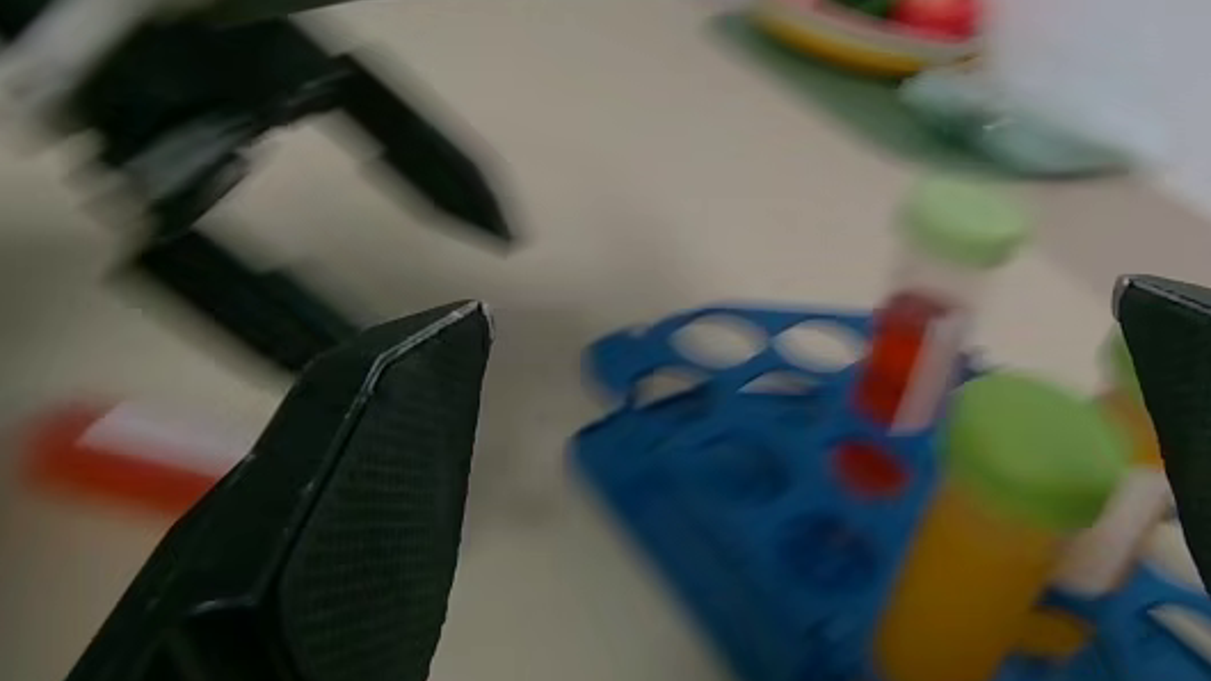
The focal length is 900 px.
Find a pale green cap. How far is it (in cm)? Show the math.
Position in the image: (1024, 442)
Edges: (949, 413), (1115, 485)
Apparent size = √((1115 − 949)² + (485 − 413)²) = 181 px
Real size ≈ 3.1 cm
Depth = focal length × real size ÷ apparent size = 900 × 3.1 ÷ 181 = 15.4 cm
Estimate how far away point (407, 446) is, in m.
0.077
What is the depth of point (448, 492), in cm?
8.6
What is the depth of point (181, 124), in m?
0.186
